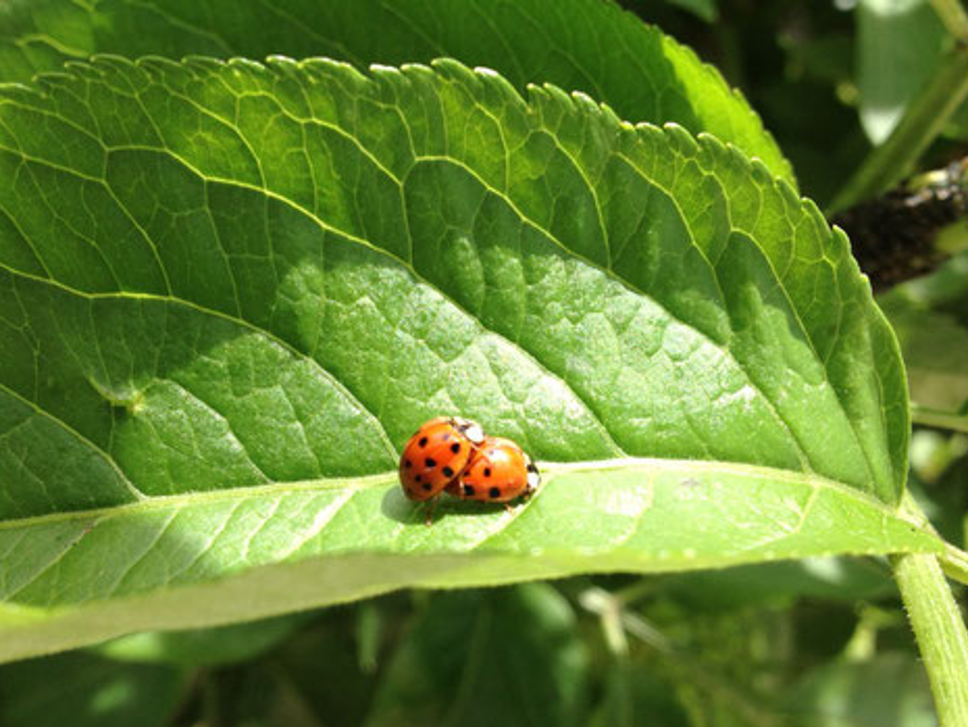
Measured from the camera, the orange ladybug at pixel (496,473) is 11.2 cm away.
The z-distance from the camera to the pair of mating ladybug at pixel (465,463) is 10.9 cm.
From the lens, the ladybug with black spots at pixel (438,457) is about 11.1 cm away.
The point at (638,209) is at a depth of 11.0 cm.
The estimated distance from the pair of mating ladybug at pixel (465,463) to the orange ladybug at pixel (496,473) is 0.4 cm.
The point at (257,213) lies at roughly 10.7 cm from the camera.
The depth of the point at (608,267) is 11.2 cm.
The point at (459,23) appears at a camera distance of 12.2 cm.
